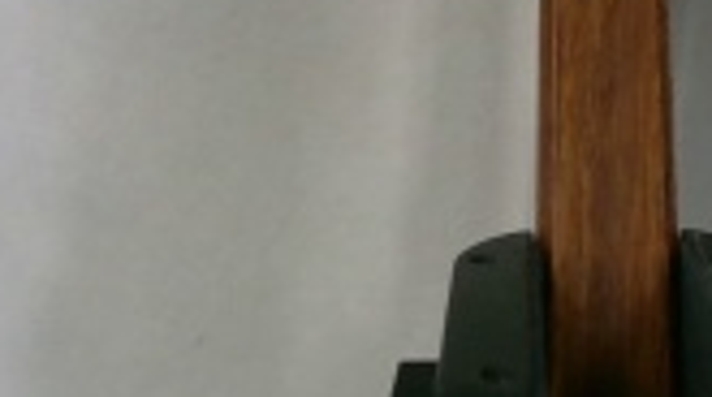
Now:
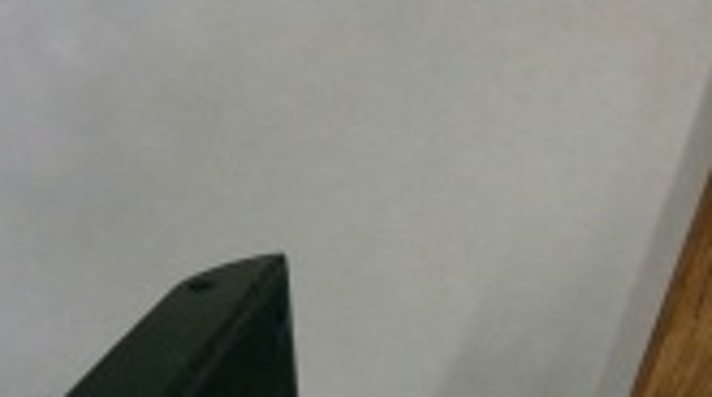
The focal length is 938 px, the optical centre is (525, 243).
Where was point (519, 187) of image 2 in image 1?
[388, 191]
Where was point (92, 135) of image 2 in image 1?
out of view
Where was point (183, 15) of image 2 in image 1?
[28, 113]
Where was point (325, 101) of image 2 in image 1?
[183, 160]
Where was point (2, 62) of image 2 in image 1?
out of view
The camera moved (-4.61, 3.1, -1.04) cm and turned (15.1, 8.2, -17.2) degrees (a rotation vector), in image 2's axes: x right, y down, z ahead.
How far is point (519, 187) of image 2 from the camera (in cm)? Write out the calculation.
In image 1: (388, 191)
Lens distortion: small
With the camera's turn undone = (388, 191) rotated by (-15.1, -8.2, 17.2) degrees = (230, 379)
Disparity in x = 230 - 519 = -289 px
Pixels from centre = 230 - 525 = -295 px
Depth = (focal length * move right - pixels from centre * move ahead) / disparity = (938 * (-4.61) - (-295) * (-1.04)) / (-289) = (-4324.18 - 306.8) / (-289) = -4630.98 / (-289) = 16.0 cm
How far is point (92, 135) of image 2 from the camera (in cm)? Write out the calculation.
In image 1: out of view, so can't triangulate
Depth by eye ≈ 15.8 cm
